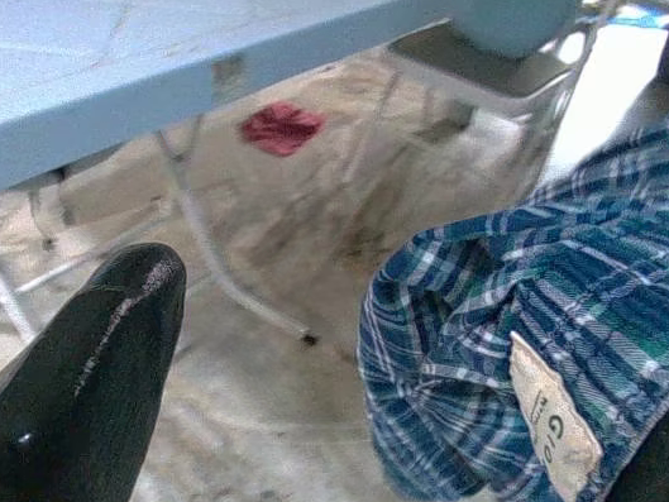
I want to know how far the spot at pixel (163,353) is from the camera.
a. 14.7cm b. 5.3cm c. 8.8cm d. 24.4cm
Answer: c
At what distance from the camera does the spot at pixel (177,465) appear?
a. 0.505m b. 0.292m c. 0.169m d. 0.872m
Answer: d
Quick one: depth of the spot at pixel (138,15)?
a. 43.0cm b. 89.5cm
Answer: a
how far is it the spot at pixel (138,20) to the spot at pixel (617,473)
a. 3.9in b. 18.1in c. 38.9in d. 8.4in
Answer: b
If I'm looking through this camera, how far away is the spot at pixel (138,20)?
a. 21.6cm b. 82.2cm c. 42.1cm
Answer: c
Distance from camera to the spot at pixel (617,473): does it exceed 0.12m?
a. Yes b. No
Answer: b
